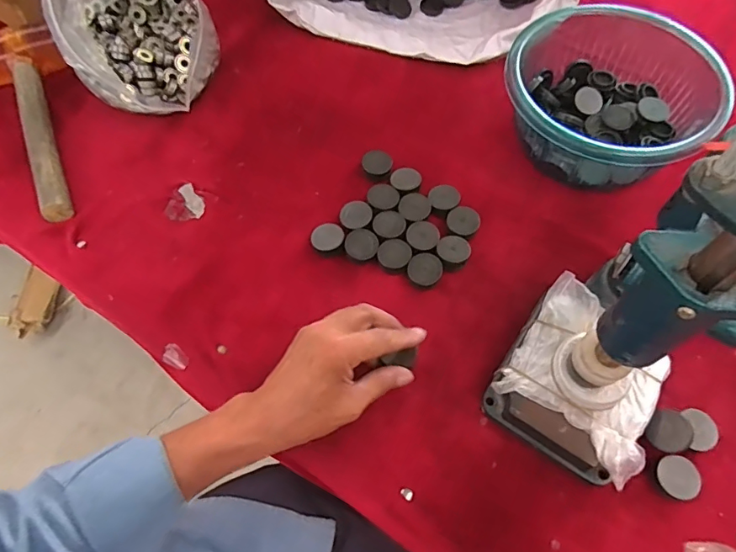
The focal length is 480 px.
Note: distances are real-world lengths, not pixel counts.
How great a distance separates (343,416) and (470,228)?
22.8 cm

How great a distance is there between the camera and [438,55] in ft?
2.02

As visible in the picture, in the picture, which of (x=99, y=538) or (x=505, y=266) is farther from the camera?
(x=505, y=266)

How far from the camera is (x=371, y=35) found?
632 mm

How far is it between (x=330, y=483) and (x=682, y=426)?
287 millimetres

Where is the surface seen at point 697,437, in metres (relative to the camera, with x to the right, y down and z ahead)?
(0.267, 0.131, 0.386)

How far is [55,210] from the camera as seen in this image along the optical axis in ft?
1.65

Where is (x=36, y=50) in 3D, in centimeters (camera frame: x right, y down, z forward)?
(-41.0, -28.0, 60.7)

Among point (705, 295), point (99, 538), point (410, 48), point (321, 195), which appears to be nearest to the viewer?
point (705, 295)

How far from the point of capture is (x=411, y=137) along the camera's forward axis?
0.57 m

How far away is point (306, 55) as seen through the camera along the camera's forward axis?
626mm

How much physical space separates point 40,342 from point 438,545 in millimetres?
1240

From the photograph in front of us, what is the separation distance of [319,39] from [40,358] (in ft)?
3.58

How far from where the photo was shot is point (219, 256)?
49.7 cm

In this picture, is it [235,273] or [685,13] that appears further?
[685,13]

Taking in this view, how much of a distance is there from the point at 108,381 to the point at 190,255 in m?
0.87

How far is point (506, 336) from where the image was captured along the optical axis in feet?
1.47

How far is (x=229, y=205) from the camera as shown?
0.53m

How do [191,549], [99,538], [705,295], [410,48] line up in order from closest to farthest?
1. [705,295]
2. [99,538]
3. [191,549]
4. [410,48]

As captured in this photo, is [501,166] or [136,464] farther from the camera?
[501,166]

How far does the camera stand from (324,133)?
1.833 feet

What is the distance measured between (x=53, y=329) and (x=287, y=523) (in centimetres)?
110.9

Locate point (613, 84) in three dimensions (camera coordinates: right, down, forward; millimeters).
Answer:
(288, -224, 561)
